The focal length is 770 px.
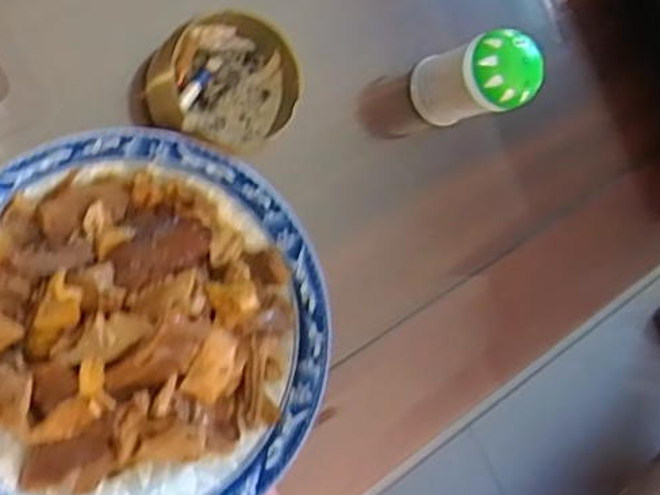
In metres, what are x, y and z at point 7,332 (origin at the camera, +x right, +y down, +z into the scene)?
(-0.155, 0.040, 0.374)

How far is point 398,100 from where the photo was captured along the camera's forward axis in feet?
1.737

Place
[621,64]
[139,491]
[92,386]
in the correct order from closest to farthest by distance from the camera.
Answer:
[92,386]
[139,491]
[621,64]

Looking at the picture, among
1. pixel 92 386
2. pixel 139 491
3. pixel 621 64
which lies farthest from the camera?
pixel 621 64

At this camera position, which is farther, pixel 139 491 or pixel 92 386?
pixel 139 491

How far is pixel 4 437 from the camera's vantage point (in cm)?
38.5

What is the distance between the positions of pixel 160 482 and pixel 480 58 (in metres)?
0.300

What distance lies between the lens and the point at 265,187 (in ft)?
1.398

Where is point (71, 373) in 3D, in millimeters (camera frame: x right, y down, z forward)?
(-123, 60, 370)

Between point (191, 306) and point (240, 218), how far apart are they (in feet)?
0.198

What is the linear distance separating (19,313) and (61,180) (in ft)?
0.228

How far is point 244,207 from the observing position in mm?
436

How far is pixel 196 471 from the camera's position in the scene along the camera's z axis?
1.405 ft

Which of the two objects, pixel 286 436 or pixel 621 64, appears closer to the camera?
pixel 286 436

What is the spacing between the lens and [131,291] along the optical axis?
0.386 metres

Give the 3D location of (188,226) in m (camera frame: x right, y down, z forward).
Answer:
(-0.076, -0.011, 0.414)

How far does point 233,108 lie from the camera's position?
454 millimetres

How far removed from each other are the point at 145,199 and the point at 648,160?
0.443 meters

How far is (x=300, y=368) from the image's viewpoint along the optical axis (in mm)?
443

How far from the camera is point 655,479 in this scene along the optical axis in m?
0.985

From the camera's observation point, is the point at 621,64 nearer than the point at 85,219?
No

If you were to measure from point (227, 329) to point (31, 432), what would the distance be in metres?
0.108

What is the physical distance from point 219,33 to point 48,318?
186mm
